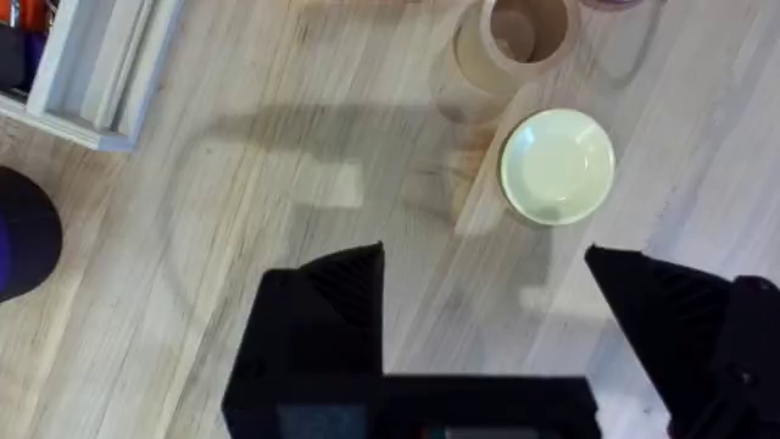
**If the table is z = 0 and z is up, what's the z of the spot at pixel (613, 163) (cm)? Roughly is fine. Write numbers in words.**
zero centimetres

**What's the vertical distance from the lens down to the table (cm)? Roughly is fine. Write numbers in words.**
thirty-one centimetres

